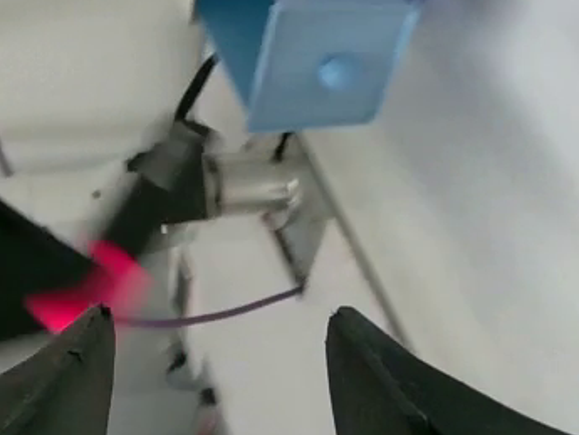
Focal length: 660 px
### What's the distance to the pink cap at (74, 294) from the camera position?
From the viewpoint of this photo, the pink cap at (74, 294) is 22.1 centimetres away.

### From the camera's point of view, is the blue drawer at (306, 20) or the point at (413, 417) farther away?
Ranking the point at (413, 417) and the blue drawer at (306, 20) by depth, the farther comes out as the blue drawer at (306, 20).

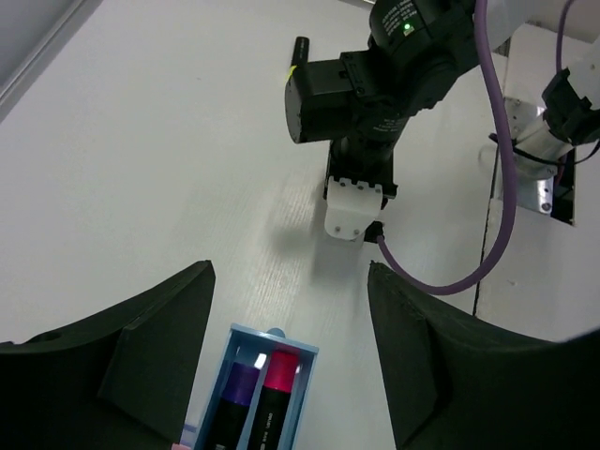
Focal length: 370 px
### What's the distance to the light blue drawer at (272, 337) from the camera position?
From the viewpoint of this photo, the light blue drawer at (272, 337) is 29.4 centimetres away.

### From the camera's point of view, is the point at (348, 389) or the purple-capped highlighter at (242, 379) farther away?
Ranking the purple-capped highlighter at (242, 379) and the point at (348, 389) by depth, the farther comes out as the point at (348, 389).

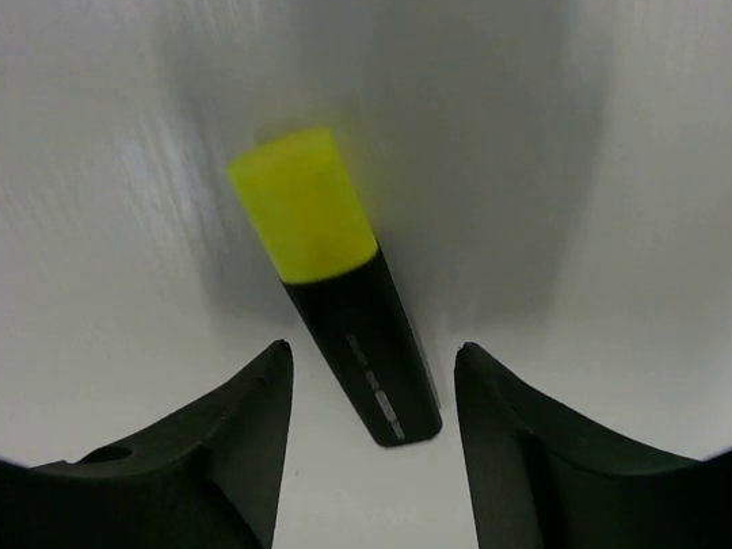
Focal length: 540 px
### What's the distance to the yellow-capped black highlighter at (332, 286) from the camera position?
From the viewpoint of this photo, the yellow-capped black highlighter at (332, 286) is 12.9 centimetres away.

### From the camera's point of view, is the point at (331, 503) or the point at (617, 267) farther away?
Ranking the point at (617, 267) and the point at (331, 503) by depth, the farther comes out as the point at (331, 503).

